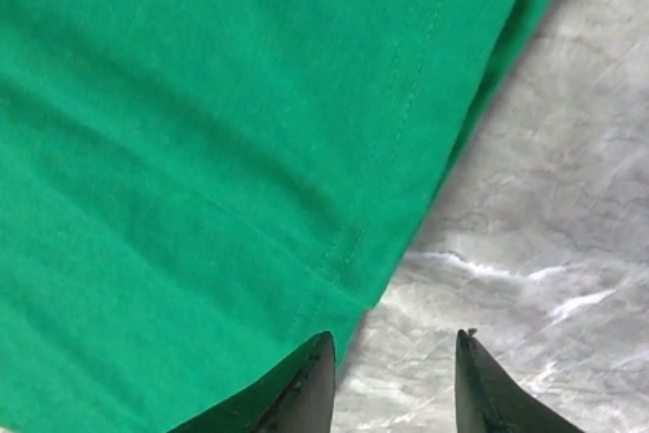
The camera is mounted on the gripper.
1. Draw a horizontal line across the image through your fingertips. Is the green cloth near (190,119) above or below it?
Above.
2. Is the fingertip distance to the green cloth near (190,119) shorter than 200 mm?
Yes.
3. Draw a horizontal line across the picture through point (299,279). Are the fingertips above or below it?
Below.
